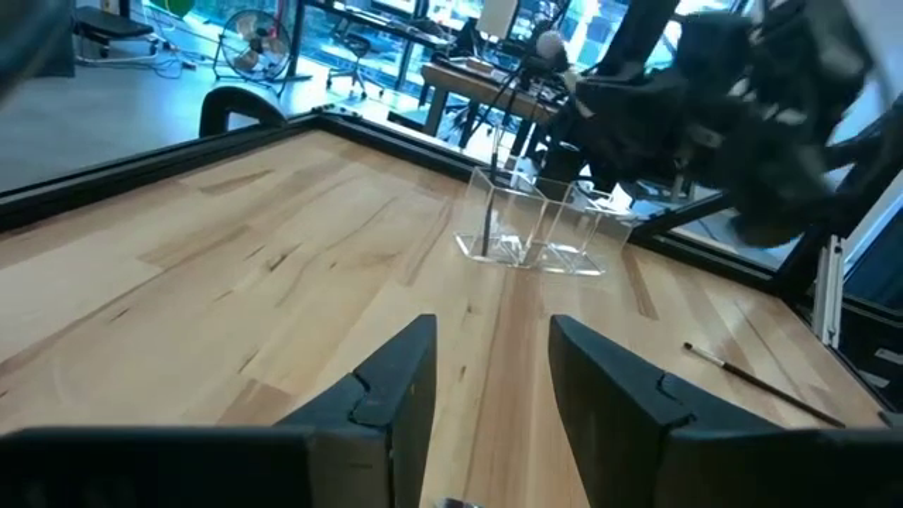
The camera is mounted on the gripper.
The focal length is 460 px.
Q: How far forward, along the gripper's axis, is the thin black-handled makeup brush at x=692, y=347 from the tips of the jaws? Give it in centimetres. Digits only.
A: 29.3
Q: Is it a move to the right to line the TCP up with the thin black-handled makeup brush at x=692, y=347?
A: Yes
